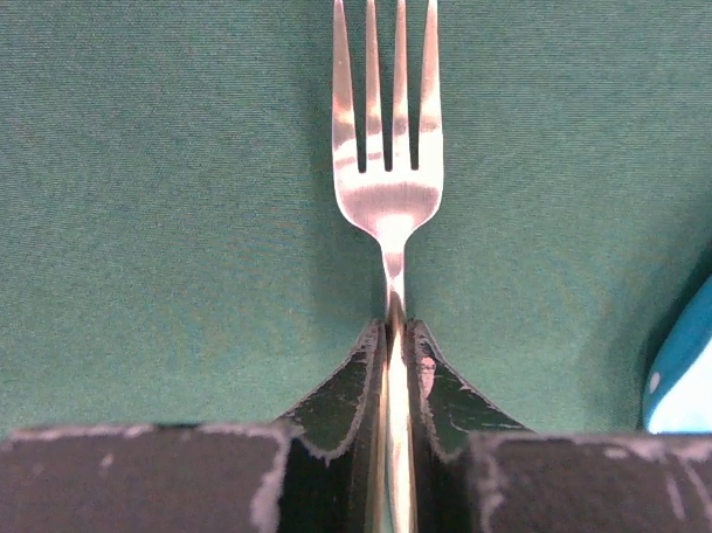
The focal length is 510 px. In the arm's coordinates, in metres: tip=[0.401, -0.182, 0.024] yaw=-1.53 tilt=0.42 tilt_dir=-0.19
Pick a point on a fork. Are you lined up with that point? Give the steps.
Fork: pixel (386, 198)
Going straight down, the gripper lands at: (394, 320)
Gap right in the picture ≈ -0.002 m
Gap up in the picture ≈ 0.041 m
Picture right, in the arm's axes = (cos(yaw), sin(yaw)) = (cos(-1.53), sin(-1.53)) = (0.041, -0.999)
Picture up, in the arm's axes = (-sin(yaw), cos(yaw)) = (0.999, 0.041)
Move = gap right × picture right + gap up × picture up = -0.002 × (0.041, -0.999) + 0.041 × (0.999, 0.041) = (0.041, 0.004) m
New position = tip + move = (0.401, -0.182) + (0.041, 0.004) = (0.442, -0.178) m
Length of the move = √(0.041² + 0.004²) = 0.041 m
Lined up (within 0.02 m)? 0.041 ≥ 0.02, so no
